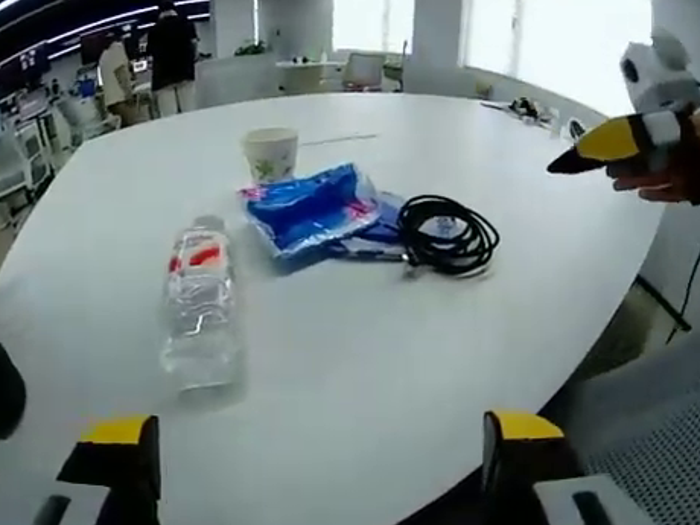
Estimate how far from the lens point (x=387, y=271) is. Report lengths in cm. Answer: 30.2 centimetres
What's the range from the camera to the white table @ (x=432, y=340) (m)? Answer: 0.241 metres
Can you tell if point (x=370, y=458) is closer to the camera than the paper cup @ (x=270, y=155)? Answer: Yes
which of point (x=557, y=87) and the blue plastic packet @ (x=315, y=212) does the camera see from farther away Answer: Point (x=557, y=87)
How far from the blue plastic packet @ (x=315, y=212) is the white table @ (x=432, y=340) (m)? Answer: 0.171 metres
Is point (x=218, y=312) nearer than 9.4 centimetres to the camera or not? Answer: No
